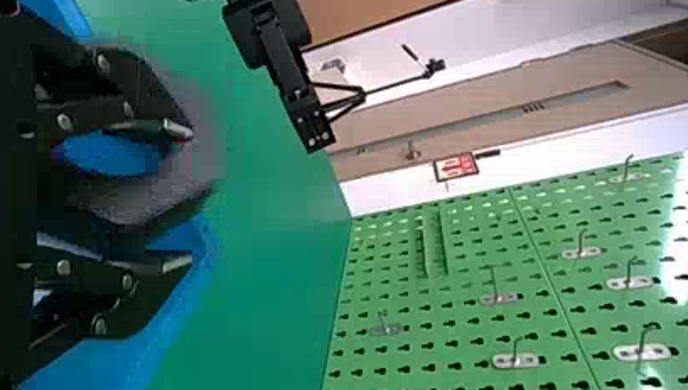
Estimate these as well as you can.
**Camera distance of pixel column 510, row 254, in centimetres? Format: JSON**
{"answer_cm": 88.7}

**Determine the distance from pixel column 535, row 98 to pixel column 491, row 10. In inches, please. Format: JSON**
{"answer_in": 41.4}

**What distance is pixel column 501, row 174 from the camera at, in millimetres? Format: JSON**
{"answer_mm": 1390}

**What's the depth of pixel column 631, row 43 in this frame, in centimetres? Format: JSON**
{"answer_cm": 203.9}

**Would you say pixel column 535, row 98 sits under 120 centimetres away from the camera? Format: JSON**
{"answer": false}

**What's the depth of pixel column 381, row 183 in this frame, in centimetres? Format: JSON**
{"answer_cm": 164.0}

